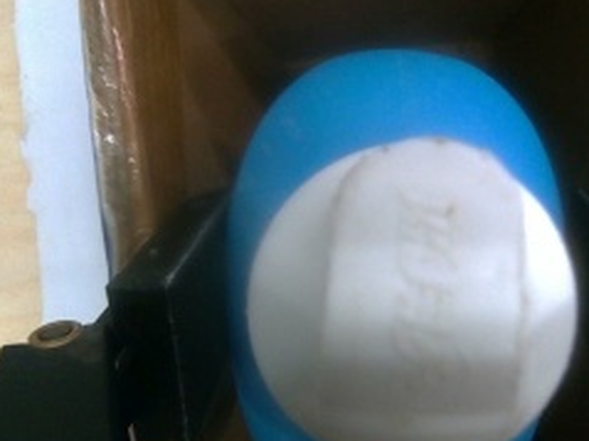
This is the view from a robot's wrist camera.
greater camera distance (the blue-and-white bottle at x=402, y=294, point x=213, y=131) ... Point x=213, y=131
lens-to-point x=425, y=353 distance ... 6.5 centimeters
depth reading for point x=178, y=77 ... 11.3 centimeters
measured depth of point x=183, y=215 ... 8.7 centimeters
